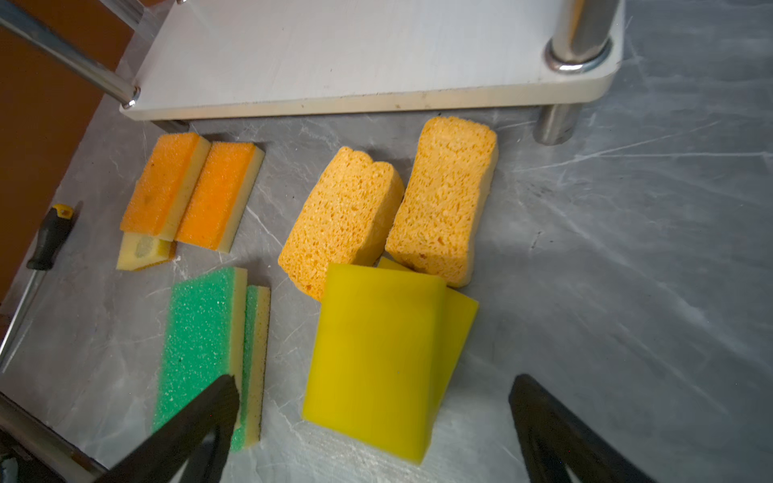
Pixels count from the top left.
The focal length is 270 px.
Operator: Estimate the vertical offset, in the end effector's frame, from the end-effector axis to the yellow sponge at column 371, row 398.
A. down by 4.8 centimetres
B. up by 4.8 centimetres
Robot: A. down by 4.8 centimetres
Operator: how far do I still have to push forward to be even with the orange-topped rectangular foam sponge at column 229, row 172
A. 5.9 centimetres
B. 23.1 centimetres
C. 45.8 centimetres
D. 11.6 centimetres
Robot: B. 23.1 centimetres
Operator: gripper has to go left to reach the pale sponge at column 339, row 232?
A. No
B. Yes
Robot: B. Yes
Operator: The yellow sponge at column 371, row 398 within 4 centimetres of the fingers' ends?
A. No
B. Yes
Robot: A. No
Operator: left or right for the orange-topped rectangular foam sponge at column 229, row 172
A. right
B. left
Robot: B. left
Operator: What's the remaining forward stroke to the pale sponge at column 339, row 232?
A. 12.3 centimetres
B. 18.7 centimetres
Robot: A. 12.3 centimetres
